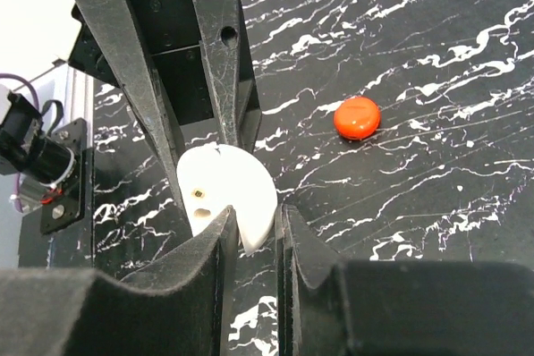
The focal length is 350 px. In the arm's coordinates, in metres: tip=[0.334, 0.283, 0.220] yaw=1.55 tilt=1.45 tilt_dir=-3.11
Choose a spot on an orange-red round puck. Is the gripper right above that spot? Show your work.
Orange-red round puck: pixel (357, 116)
Going straight down, the gripper lands at: (341, 305)
Error right in the picture ~ 0.041 m
Error up in the picture ~ 0.181 m
Picture right, in the arm's axes = (cos(yaw), sin(yaw)) = (cos(1.55), sin(1.55)) = (0.021, 1.000)
Picture up, in the arm's axes = (-sin(yaw), cos(yaw)) = (-1.000, 0.021)
Move = error right * picture right + error up * picture up = 0.041 * (0.021, 1.000) + 0.181 * (-1.000, 0.021) = (-0.180, 0.045) m
New position = tip + move = (0.334, 0.283) + (-0.180, 0.045) = (0.154, 0.328) m
Length of the move = sqrt((-0.180)**2 + 0.045**2) = 0.186 m
Lined up (within 0.02 m)? 0.186 >= 0.02, so no
